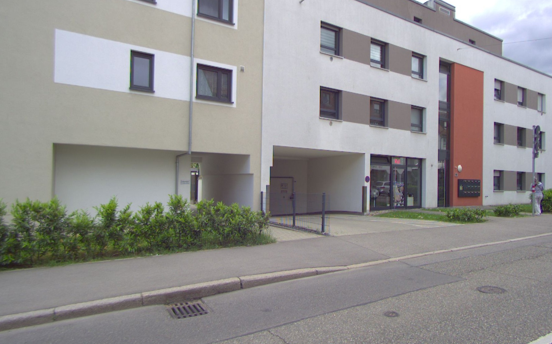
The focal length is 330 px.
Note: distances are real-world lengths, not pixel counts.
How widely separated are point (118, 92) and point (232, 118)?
12.7 ft

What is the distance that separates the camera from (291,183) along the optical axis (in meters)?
20.6

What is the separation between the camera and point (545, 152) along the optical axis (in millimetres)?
25721

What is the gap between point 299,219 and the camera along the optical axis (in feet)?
39.5

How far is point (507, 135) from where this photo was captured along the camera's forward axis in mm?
22702

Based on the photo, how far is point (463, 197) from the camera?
20005 millimetres

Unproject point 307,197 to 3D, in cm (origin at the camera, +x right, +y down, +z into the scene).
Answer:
(193, 152, 1990)

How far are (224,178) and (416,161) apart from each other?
11.2 m

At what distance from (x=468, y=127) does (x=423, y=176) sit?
527cm

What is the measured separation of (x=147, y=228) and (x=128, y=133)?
204 inches

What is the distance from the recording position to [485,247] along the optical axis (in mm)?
7813

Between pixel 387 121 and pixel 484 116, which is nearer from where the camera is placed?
pixel 387 121

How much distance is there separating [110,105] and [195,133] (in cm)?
276

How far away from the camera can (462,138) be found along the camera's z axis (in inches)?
787

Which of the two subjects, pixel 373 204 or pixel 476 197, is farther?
pixel 476 197

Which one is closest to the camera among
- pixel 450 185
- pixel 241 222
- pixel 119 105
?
pixel 241 222

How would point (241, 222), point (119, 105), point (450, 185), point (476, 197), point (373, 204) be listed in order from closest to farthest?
point (241, 222) → point (119, 105) → point (373, 204) → point (450, 185) → point (476, 197)

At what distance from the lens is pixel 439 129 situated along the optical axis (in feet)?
69.5

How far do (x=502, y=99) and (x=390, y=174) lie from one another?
9.91 meters

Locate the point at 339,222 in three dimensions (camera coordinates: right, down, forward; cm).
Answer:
(214, 164, 1110)

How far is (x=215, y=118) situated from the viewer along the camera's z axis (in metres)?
11.9

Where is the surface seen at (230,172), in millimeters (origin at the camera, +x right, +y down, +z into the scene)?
(-2075, 45, 14900)

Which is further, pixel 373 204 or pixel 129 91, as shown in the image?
pixel 373 204
